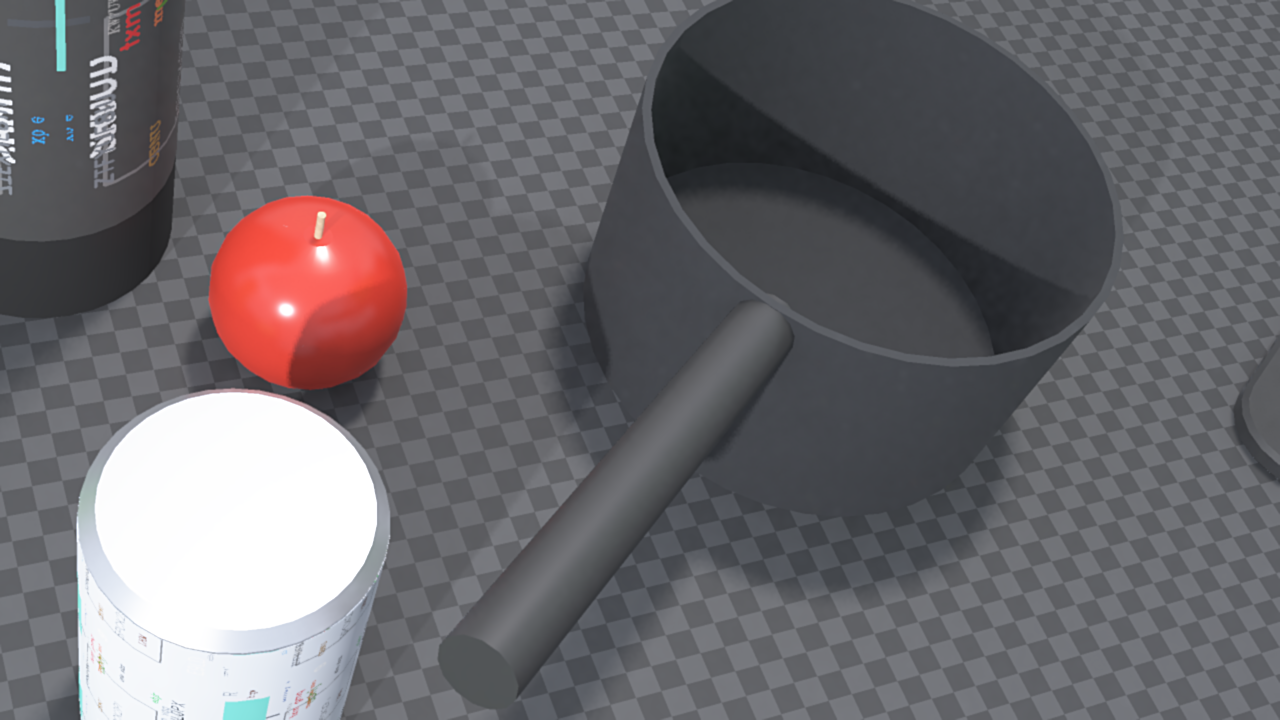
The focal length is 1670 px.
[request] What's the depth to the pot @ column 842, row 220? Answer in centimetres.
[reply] 66.5
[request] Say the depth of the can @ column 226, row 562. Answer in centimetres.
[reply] 39.3
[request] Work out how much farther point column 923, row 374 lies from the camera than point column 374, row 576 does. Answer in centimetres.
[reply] 10.8
